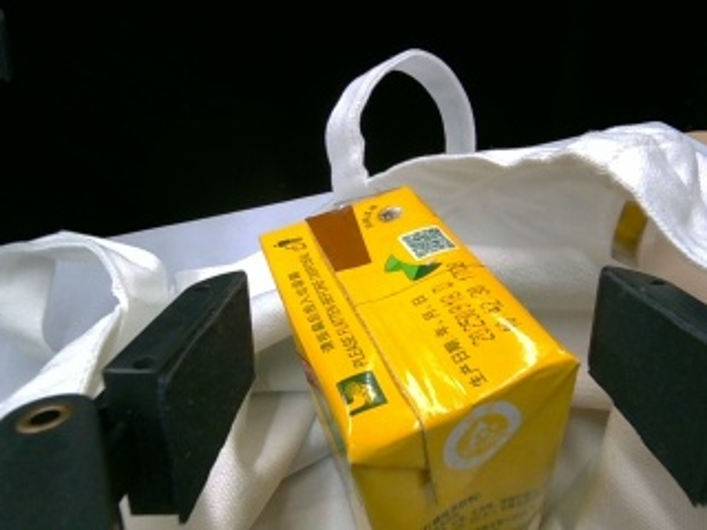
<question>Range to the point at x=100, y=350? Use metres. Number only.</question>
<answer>0.138</answer>
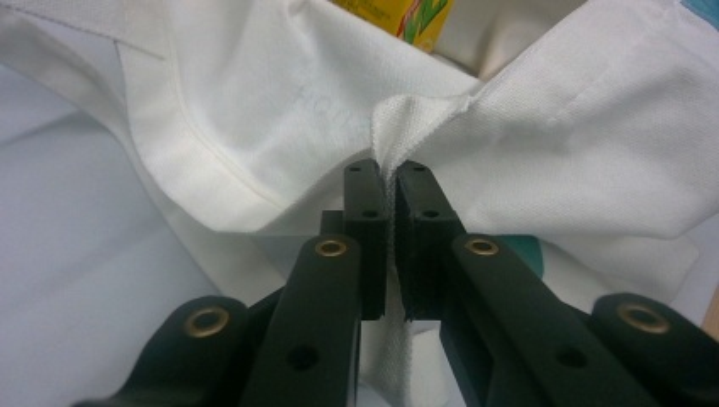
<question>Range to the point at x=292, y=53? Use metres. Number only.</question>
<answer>0.161</answer>
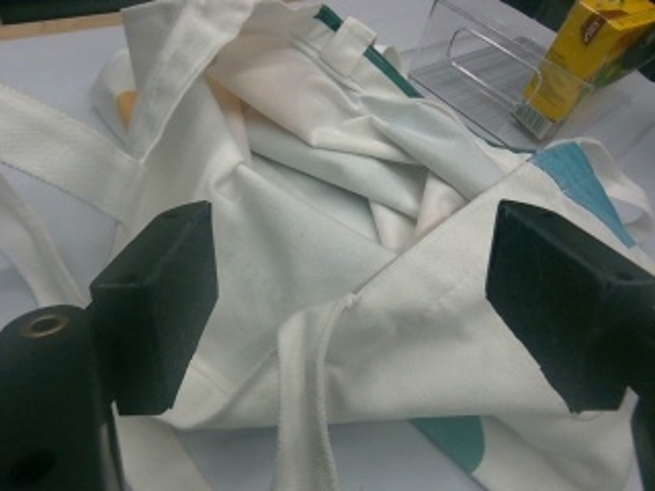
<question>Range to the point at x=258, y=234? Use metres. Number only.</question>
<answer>0.197</answer>
